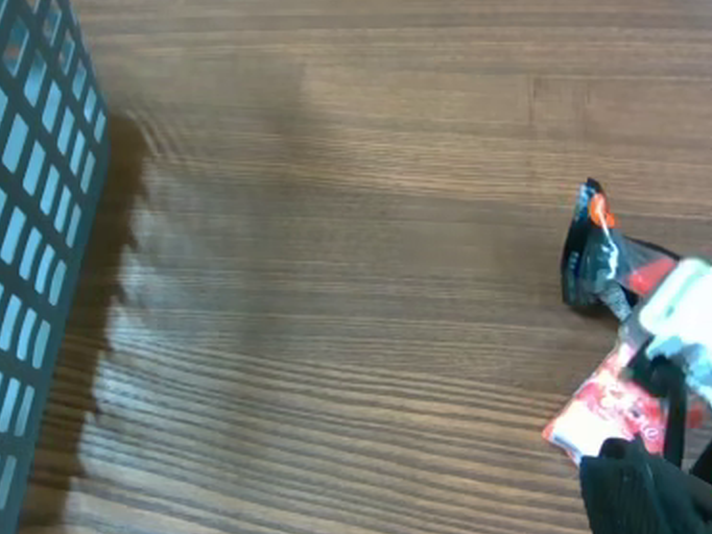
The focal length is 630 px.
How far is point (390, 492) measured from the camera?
355 millimetres

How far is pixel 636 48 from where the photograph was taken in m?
0.466

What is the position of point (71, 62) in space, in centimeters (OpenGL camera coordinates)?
(-15.7, 11.3, -32.5)

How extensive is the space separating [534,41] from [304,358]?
28.7 centimetres

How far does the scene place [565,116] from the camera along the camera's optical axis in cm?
44.5

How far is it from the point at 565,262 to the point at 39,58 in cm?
30.1

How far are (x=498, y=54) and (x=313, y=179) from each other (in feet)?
0.547

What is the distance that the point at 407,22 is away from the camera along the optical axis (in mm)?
474

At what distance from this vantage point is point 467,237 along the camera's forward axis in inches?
16.18

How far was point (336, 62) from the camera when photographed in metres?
0.461

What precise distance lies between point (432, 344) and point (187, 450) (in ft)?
0.522

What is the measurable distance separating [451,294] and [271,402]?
129mm

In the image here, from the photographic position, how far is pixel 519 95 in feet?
1.480

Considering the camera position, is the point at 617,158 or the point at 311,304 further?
the point at 617,158

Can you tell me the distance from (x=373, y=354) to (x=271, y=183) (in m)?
0.135

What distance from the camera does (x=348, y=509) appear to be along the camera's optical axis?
0.351m

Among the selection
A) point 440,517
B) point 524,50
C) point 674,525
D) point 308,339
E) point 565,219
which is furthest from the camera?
point 524,50

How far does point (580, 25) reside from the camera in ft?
1.556

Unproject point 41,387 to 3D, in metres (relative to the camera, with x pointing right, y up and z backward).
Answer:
(-0.182, -0.070, -0.342)

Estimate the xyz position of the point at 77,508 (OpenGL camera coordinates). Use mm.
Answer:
(-161, -140, -346)

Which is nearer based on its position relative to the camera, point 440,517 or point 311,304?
point 440,517

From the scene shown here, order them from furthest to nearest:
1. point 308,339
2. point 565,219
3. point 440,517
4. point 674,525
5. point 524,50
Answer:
point 524,50, point 565,219, point 308,339, point 440,517, point 674,525

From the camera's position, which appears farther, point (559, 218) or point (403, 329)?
point (559, 218)
